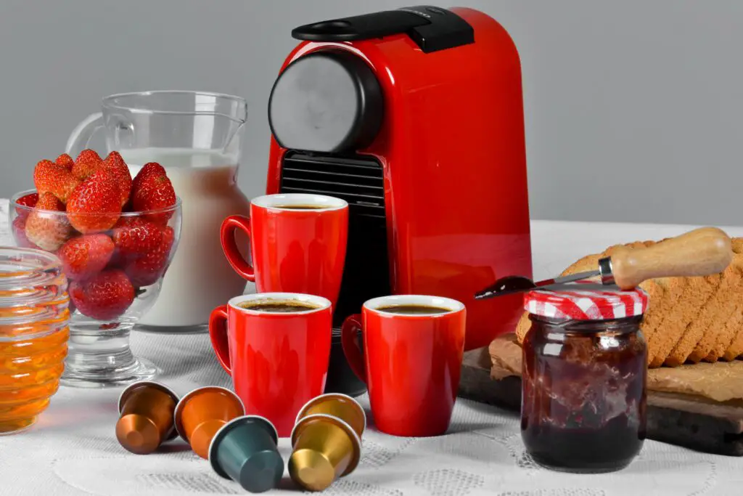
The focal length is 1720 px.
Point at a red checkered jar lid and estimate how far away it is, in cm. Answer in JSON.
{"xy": [586, 304], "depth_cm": 88.1}
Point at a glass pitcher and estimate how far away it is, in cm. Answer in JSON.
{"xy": [194, 180], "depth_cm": 116.0}
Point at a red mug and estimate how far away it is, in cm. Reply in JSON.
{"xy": [274, 352], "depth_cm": 95.1}
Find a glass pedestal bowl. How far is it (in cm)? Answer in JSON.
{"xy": [103, 282], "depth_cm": 102.7}
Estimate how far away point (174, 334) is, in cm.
117.2
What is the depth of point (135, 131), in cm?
116.3
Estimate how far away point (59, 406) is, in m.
1.011
